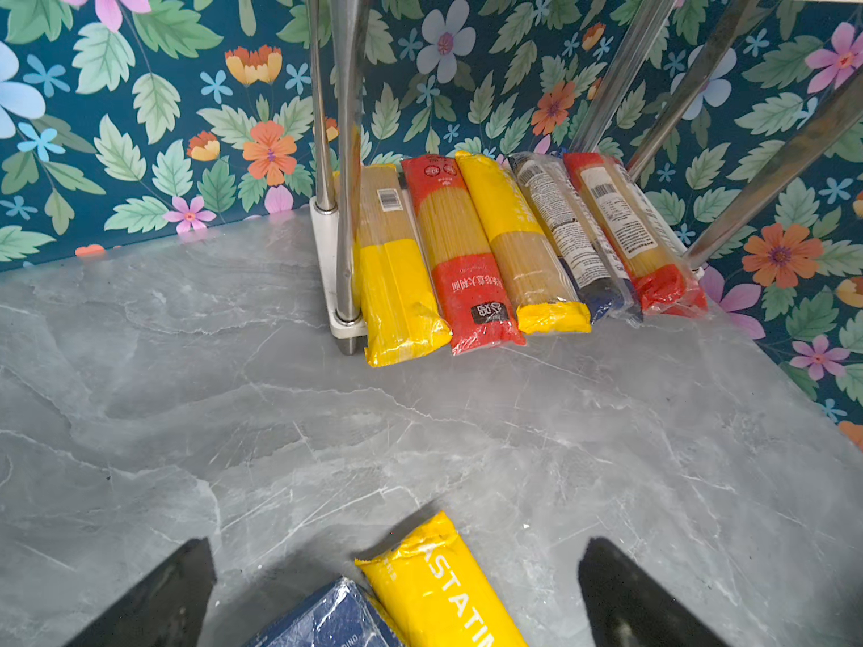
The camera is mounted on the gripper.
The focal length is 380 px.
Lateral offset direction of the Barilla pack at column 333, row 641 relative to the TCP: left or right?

That's left.

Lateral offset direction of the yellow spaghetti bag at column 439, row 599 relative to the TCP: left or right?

That's right.

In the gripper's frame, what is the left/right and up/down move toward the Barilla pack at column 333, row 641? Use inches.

The gripper should go 1.9 inches left and 8.1 inches down.

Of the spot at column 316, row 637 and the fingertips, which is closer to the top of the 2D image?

The fingertips are closer to the top edge than the spot at column 316, row 637.

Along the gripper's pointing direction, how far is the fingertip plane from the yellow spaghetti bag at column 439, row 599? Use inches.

That'd be 5.0 inches.

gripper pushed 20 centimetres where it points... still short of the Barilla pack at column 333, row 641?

no

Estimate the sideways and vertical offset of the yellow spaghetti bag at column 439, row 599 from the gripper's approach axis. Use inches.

Shift 1.2 inches right and 9.1 inches down.

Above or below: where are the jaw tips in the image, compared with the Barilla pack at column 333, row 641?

In the image, the jaw tips are above the Barilla pack at column 333, row 641.

